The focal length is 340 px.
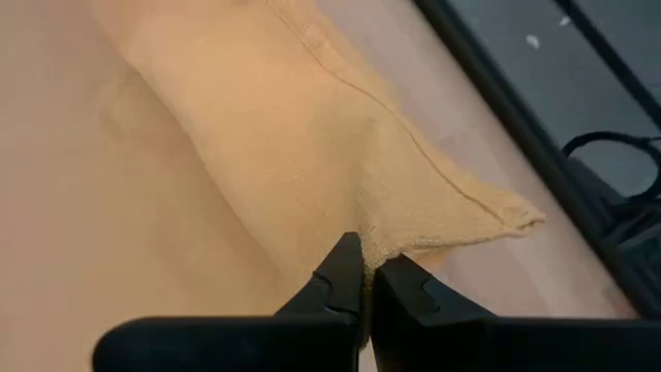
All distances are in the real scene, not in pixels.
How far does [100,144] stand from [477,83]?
345mm

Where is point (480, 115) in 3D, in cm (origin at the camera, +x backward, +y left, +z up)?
(-31.2, -13.8, 6.9)

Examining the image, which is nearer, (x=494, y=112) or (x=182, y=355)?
(x=182, y=355)

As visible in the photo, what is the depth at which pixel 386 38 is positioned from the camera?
12.77 inches

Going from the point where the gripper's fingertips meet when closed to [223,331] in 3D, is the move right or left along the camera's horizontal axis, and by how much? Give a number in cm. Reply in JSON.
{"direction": "left", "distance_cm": 2.2}

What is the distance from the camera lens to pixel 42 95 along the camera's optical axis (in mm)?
296

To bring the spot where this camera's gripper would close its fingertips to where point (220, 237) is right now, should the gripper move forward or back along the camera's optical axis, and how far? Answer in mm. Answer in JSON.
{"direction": "forward", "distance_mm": 170}

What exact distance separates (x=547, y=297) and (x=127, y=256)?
13.86 inches

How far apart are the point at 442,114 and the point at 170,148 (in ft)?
0.808

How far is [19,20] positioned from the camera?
1.015ft

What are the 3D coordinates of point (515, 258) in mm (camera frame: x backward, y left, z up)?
(-287, -158, -60)

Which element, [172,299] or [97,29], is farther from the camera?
[97,29]

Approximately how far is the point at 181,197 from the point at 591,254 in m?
0.359

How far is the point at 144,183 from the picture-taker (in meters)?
0.285

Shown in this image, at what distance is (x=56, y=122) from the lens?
0.956 feet

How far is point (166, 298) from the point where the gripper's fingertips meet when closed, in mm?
224

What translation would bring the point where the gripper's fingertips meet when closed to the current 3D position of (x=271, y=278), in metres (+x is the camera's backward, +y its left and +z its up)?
(-0.166, 0.061, -0.055)

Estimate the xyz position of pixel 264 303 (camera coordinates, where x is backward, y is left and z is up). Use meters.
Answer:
(-0.270, 0.055, -0.092)

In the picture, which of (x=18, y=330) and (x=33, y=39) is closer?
(x=18, y=330)

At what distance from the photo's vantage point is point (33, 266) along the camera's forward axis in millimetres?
267

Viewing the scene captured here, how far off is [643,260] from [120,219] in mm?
435

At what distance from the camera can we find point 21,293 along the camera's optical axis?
0.263m

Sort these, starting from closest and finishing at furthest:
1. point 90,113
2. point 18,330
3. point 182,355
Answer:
point 182,355 → point 18,330 → point 90,113

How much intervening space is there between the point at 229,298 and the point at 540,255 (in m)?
0.266

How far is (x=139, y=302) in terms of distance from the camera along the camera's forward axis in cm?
26.6

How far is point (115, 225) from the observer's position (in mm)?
276

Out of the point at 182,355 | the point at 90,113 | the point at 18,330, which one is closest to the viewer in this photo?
the point at 182,355
